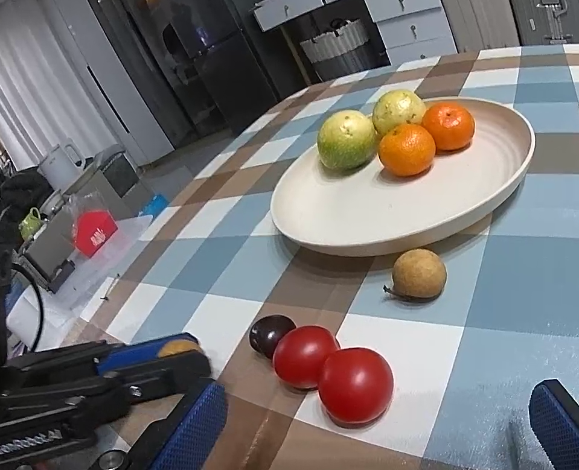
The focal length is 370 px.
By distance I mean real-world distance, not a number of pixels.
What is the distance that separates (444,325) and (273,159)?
36.0 centimetres

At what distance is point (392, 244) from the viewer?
208mm

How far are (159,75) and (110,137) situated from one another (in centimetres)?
86.0

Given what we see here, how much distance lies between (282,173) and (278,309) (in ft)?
0.715

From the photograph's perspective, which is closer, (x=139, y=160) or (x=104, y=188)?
(x=104, y=188)

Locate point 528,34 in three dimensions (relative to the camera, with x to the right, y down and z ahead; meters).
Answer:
(1.091, -1.064, 1.365)

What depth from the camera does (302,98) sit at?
0.687m

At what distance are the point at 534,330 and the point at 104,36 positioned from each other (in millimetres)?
4506

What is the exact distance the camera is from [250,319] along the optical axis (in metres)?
0.258

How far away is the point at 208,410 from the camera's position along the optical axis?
10.2 centimetres

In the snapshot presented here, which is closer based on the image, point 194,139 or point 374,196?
point 374,196

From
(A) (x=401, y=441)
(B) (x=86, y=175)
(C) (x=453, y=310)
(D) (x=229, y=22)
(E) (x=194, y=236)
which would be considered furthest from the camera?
(D) (x=229, y=22)

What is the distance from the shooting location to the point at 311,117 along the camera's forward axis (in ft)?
1.831

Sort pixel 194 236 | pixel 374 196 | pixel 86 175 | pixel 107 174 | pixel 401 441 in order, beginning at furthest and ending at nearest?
pixel 107 174
pixel 86 175
pixel 194 236
pixel 374 196
pixel 401 441

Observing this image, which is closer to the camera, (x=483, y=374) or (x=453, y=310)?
(x=483, y=374)

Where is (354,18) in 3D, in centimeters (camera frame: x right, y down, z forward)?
(32.9, -141.7, 209.0)

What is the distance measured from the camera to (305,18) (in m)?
2.297

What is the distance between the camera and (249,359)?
22.7cm

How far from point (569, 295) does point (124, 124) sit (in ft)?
14.178

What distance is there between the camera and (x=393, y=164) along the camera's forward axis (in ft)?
0.921

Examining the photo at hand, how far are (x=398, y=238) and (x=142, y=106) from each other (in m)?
4.269

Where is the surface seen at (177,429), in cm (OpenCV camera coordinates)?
(-3.2, 4.9, 8.5)

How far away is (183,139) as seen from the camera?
3.853m
